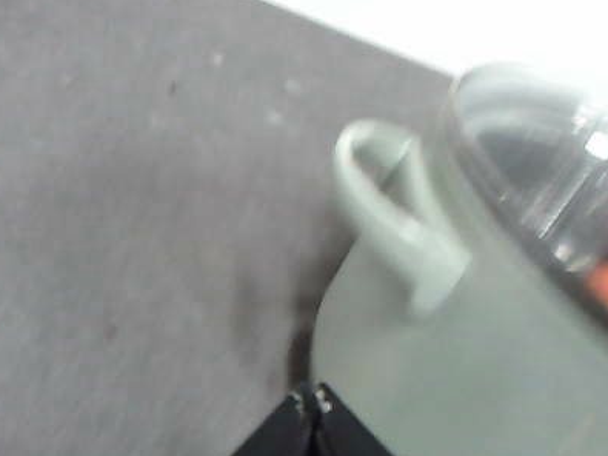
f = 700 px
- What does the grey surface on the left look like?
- It is a mottled grey with a few small light and dark specks.
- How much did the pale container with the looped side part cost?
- Can't tell from the photo
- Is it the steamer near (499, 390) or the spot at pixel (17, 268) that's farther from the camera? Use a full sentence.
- Looking at the steamer near (499, 390) and the spot at pixel (17, 268), the one further back is the spot at pixel (17, 268).
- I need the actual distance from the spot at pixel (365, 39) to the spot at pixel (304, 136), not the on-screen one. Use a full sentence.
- The straight-line distance between the spot at pixel (365, 39) and the spot at pixel (304, 136) is 293 millimeters.
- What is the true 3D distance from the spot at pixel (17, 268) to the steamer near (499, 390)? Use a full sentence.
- Taking depth into account, the spot at pixel (17, 268) and the steamer near (499, 390) are 212 millimeters apart.
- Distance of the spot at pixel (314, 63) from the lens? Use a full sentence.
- The camera is separated from the spot at pixel (314, 63) by 655 millimeters.
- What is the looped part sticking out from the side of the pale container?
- A handle
